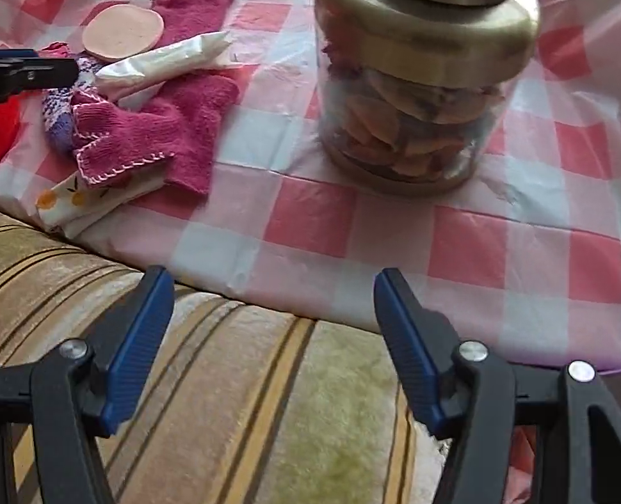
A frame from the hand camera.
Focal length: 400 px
<question>how far away is the surface at <586, 50> from the surface at <230, 20>
Round it.</question>
<answer>Taking depth into account, the surface at <230, 20> and the surface at <586, 50> are 15 inches apart.</answer>
<question>Depth to the surface at <586, 50>, please. Round it.</question>
<answer>From the lens, the surface at <586, 50> is about 11 inches away.</answer>
<question>What's the length of the vector from the surface at <123, 459> to the surface at <129, 149>? Round it.</question>
<answer>In the real scene, the surface at <123, 459> and the surface at <129, 149> are separated by 8 inches, point to point.</answer>
<question>What's the camera's distance to the surface at <129, 149>? Round it.</question>
<answer>From where the picture was taken, the surface at <129, 149> is about 10 inches away.</answer>
<question>Depth estimate for the surface at <474, 105>, please. Round it.</question>
<answer>From the lens, the surface at <474, 105> is about 8 inches away.</answer>
<question>Find the distance between the surface at <229, 235> and the camera. Round it.</question>
<answer>The estimated depth of the surface at <229, 235> from the camera is 11 inches.</answer>
<question>Quick one: depth of the surface at <230, 20>? Round it.</question>
<answer>In camera coordinates, the surface at <230, 20> has a depth of 14 inches.</answer>
